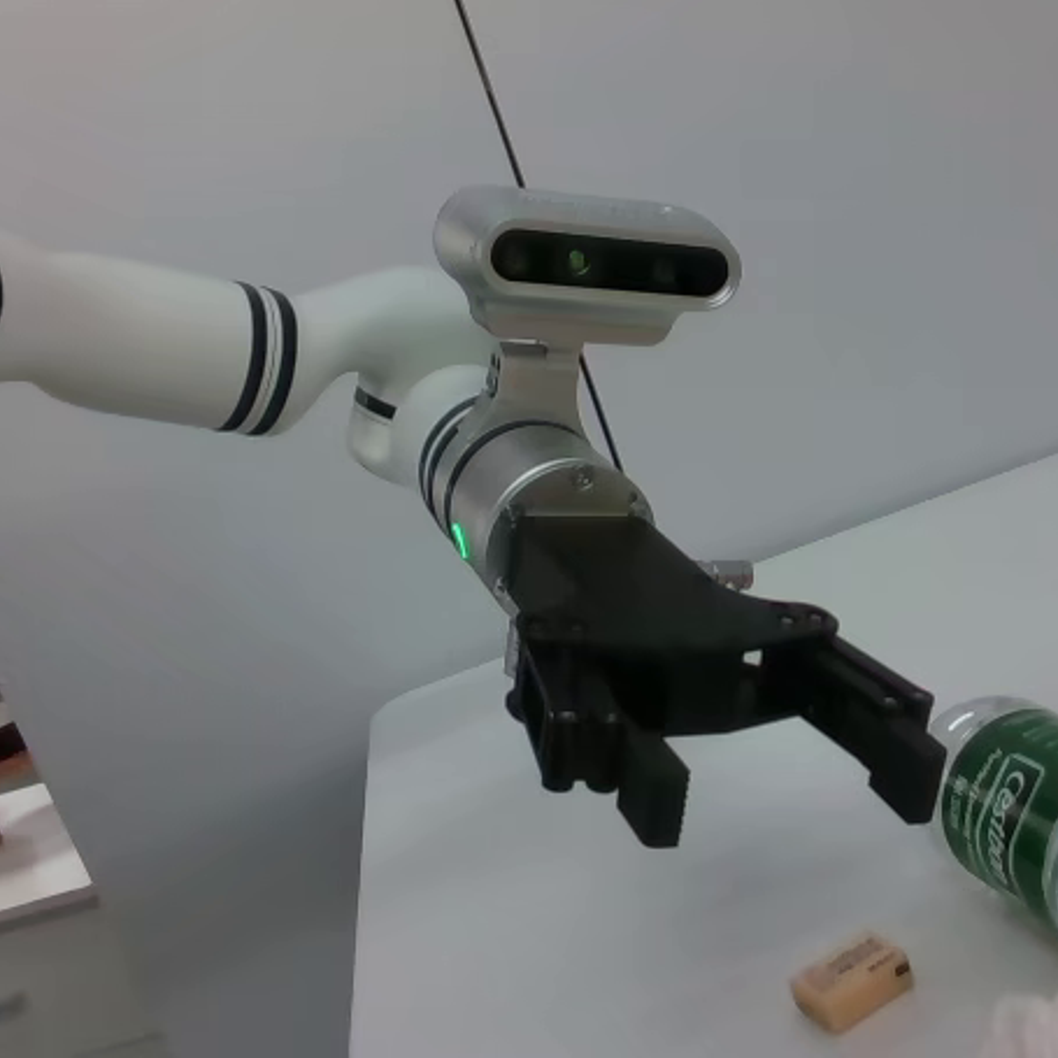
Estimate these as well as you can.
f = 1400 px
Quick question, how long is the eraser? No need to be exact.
Approx. 4 cm.

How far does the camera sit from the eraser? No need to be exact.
Approx. 43 cm.

